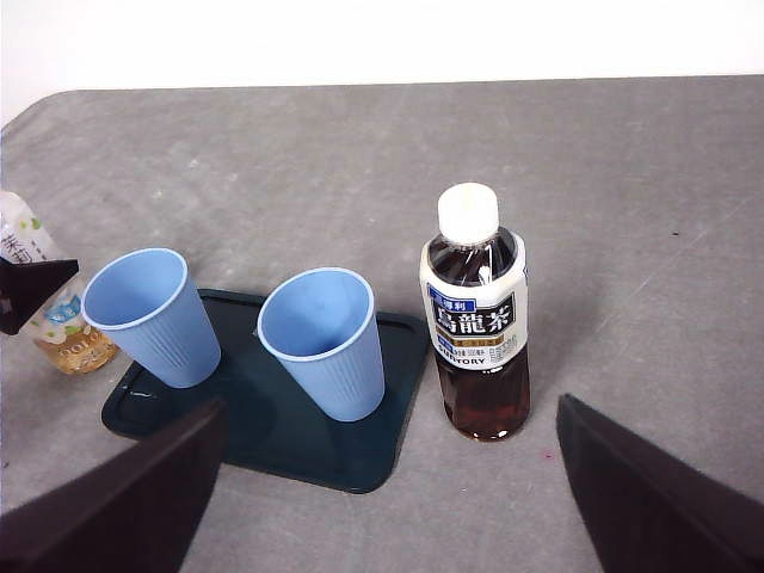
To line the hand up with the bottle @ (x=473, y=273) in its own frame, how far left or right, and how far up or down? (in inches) 1.7 inches to the right, 1.0 inches down
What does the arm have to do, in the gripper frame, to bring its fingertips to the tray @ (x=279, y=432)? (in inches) 3.5 inches to the left, 7.6 inches down, 10.0 inches forward
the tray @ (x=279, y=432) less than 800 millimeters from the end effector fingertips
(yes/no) yes
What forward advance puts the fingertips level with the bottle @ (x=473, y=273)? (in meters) ~0.160 meters
